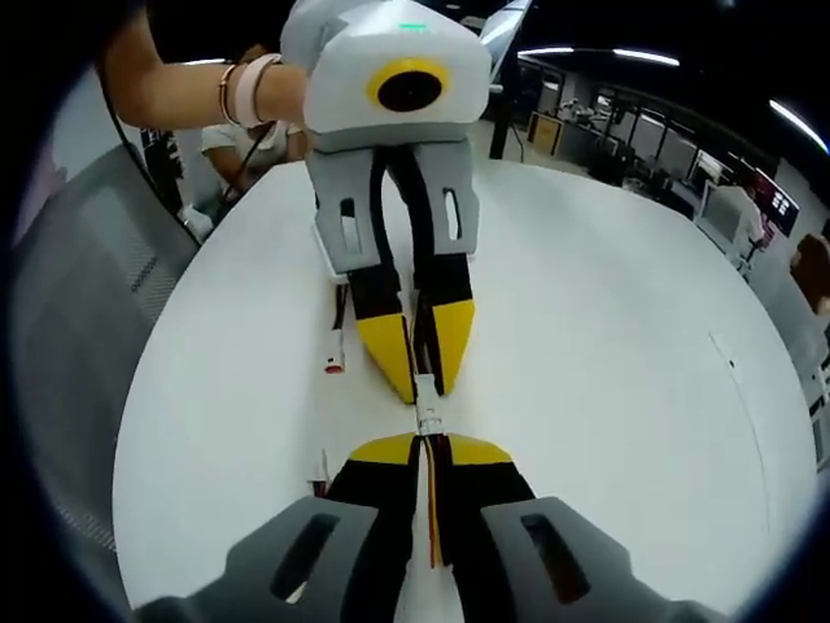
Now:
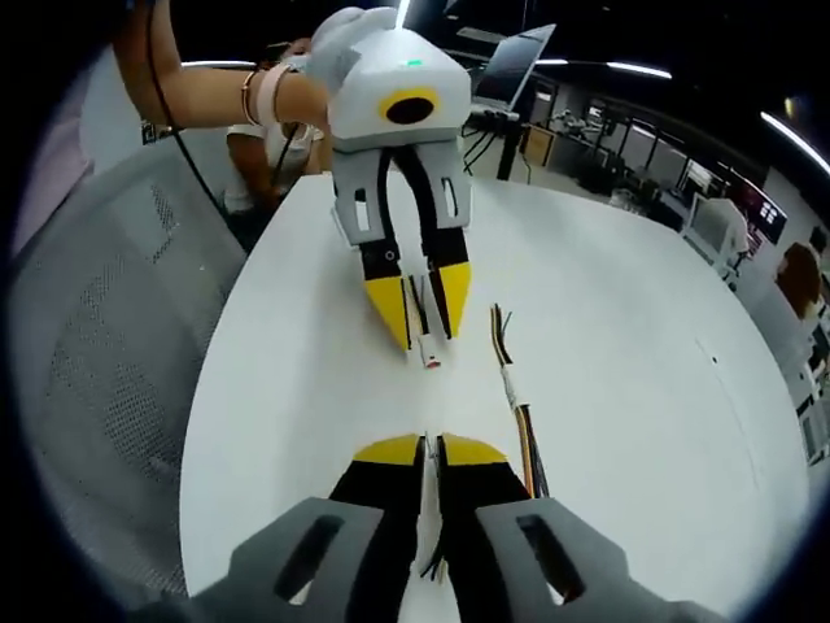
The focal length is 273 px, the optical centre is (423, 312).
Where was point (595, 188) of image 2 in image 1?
[606, 178]
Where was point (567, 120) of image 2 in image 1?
[575, 108]
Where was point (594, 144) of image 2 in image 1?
[603, 133]
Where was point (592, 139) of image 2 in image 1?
[600, 128]
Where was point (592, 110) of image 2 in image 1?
[600, 99]
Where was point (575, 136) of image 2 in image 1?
[583, 125]
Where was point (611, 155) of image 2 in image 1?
[621, 144]
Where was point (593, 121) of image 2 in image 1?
[601, 109]
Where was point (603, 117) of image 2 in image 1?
[612, 106]
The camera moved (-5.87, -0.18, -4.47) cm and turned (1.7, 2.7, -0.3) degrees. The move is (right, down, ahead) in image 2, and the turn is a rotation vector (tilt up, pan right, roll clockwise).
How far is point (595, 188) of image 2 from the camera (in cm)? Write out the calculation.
Match in image 1: (606, 178)
Lens distortion: too large to triangulate
Depth by eye ≈ 346.1 cm
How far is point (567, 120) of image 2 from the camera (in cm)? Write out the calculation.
Match in image 1: (575, 108)
Lens distortion: too large to triangulate
Depth by eye ≈ 347.2 cm
